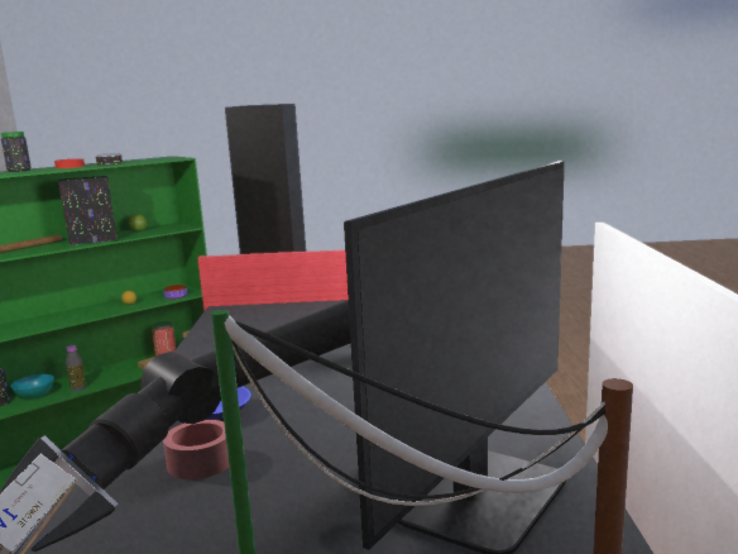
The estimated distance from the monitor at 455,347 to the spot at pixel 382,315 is 169 mm.
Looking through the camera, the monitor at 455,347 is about 811 mm away.
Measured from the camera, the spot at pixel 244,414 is 1241 mm away.
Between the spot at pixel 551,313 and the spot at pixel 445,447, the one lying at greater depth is the spot at pixel 551,313.
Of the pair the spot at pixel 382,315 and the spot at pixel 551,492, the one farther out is the spot at pixel 551,492.
